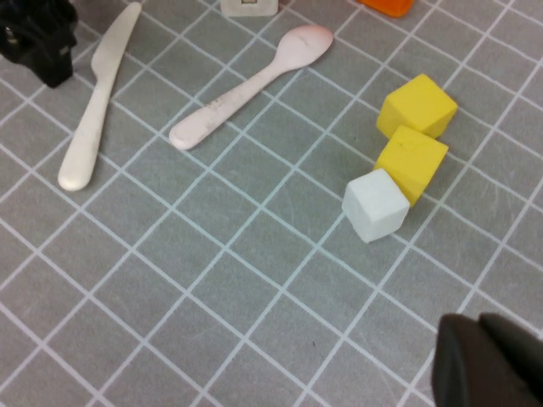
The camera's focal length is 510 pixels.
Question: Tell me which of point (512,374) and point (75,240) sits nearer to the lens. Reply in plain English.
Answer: Of point (512,374) and point (75,240), the one in front from the camera's view is point (512,374).

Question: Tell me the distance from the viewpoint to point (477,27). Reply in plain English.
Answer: Point (477,27) sits 0.442 m from the camera.

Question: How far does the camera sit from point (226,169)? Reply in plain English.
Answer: In this image, the depth of point (226,169) is roughly 0.376 m.

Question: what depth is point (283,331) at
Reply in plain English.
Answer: From the lens, point (283,331) is about 0.333 m away.

